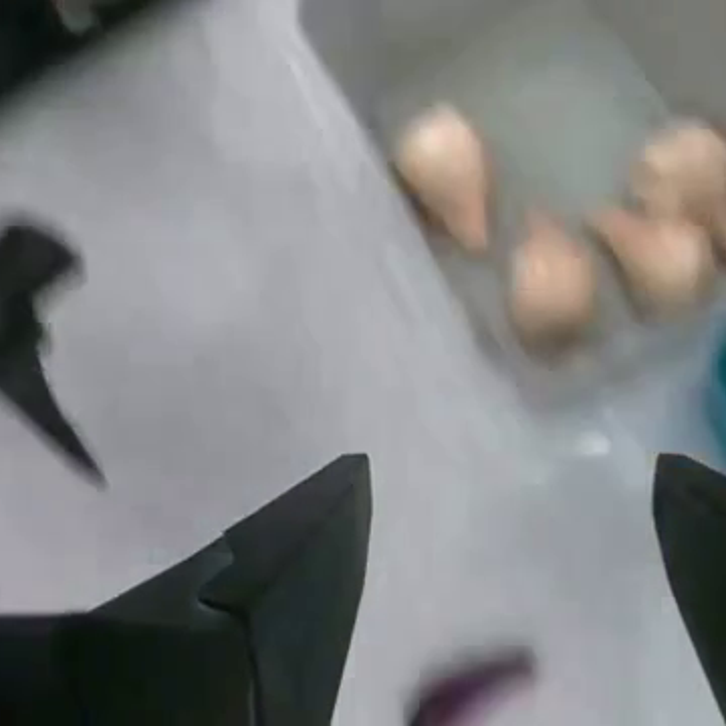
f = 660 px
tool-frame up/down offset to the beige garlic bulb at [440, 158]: 4.1 cm up
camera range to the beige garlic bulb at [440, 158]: 27.8 cm
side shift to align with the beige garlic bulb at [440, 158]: 1.6 cm left
